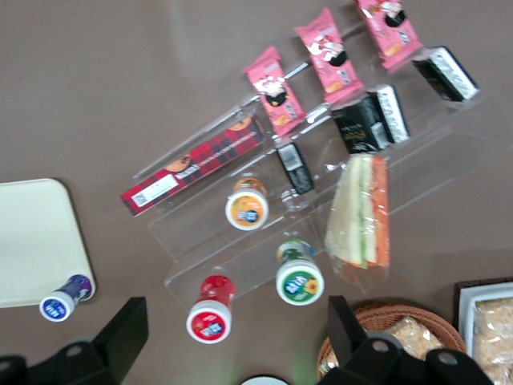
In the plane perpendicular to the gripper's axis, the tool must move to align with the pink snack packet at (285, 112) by 47 millimetres right and 134 millimetres up.
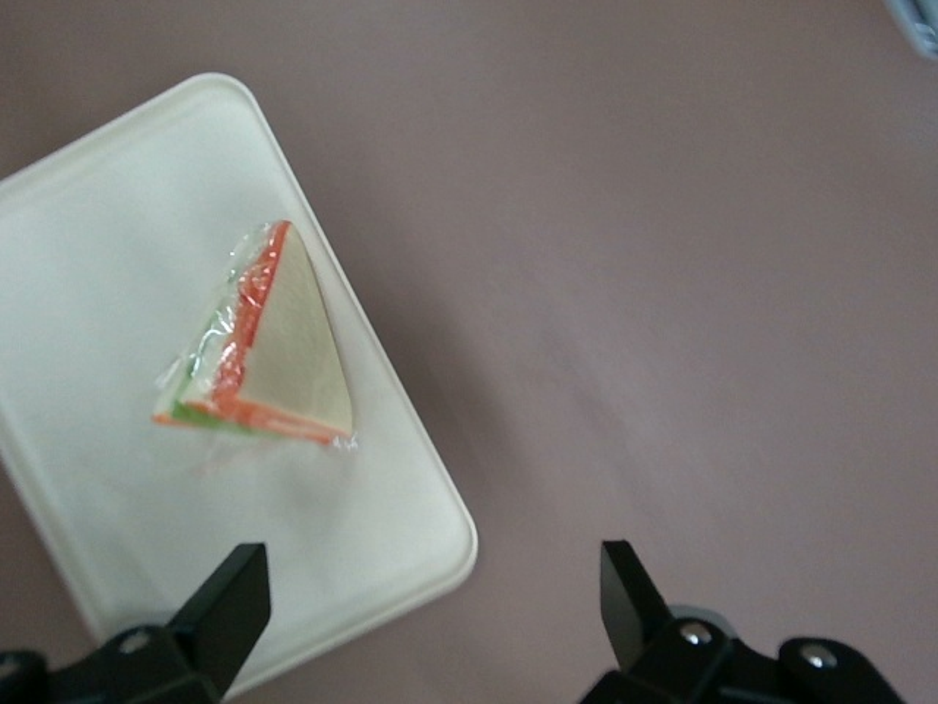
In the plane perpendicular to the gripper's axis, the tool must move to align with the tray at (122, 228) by 229 millimetres left and 108 millimetres up.
